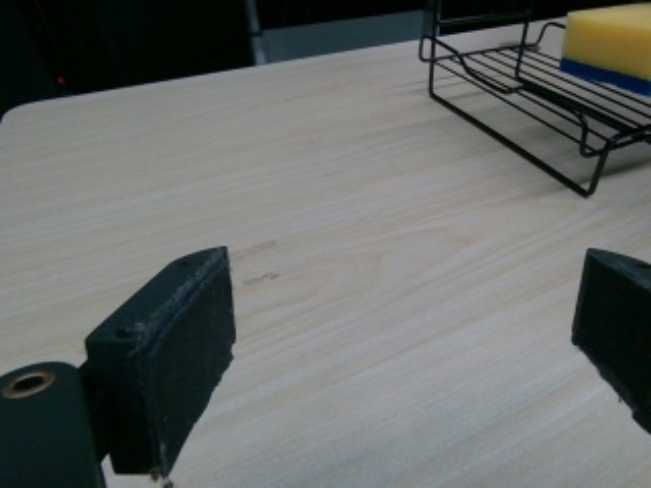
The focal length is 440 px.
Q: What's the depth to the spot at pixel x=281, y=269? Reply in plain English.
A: From the lens, the spot at pixel x=281, y=269 is about 249 millimeters away.
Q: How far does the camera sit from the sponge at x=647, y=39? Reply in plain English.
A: Seen from the camera, the sponge at x=647, y=39 lies at a depth of 204 millimeters.
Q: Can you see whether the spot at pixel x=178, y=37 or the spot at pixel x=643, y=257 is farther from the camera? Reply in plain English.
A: For the spot at pixel x=178, y=37 versus the spot at pixel x=643, y=257, the deeper object is the spot at pixel x=178, y=37.
